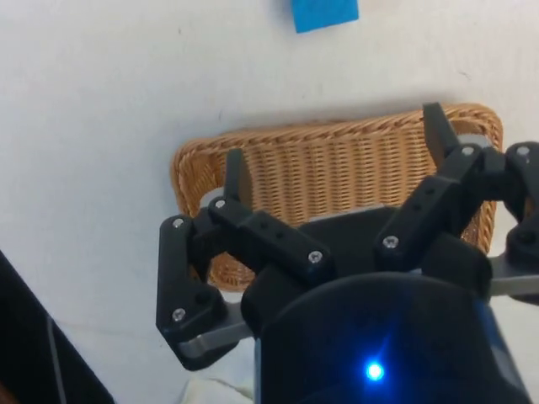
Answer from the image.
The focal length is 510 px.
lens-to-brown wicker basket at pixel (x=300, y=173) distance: 20.7 inches
